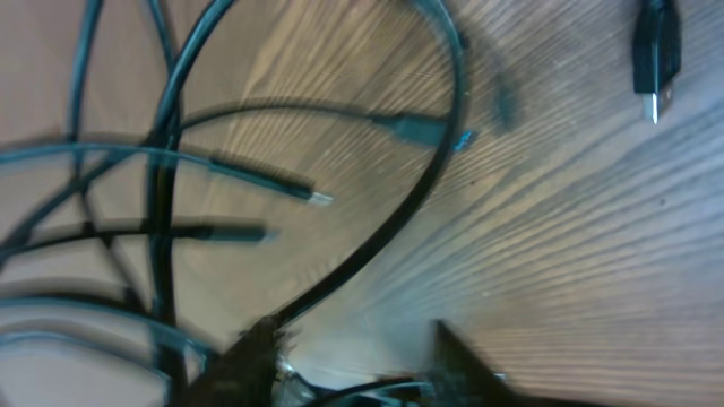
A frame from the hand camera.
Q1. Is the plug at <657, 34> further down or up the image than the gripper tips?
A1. Up.

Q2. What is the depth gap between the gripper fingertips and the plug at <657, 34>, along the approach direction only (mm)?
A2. 67 millimetres.

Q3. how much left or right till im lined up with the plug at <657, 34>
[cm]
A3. Right by 10.3 centimetres.

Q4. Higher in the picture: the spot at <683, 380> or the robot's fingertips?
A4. The robot's fingertips.

